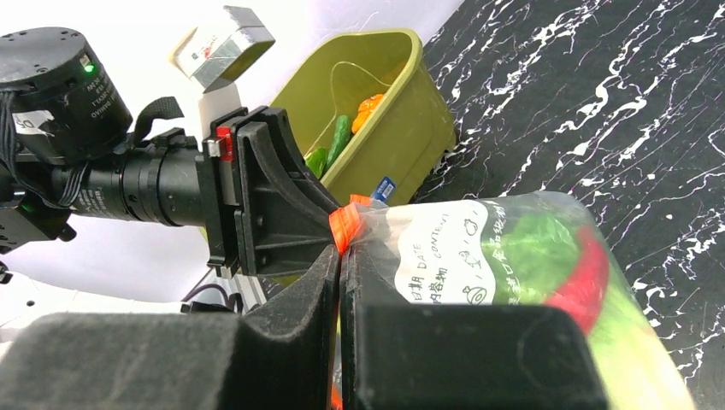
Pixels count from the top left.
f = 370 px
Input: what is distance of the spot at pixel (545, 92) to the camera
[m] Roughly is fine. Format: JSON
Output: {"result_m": 0.51}
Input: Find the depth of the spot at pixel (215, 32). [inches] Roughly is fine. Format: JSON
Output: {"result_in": 7}
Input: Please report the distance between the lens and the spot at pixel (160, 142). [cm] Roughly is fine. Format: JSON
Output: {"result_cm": 24}
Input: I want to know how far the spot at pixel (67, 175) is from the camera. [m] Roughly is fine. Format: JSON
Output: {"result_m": 0.23}
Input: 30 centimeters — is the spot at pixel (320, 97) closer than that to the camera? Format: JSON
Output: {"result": false}
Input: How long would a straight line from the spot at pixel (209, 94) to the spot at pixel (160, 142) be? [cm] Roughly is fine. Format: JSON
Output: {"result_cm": 6}
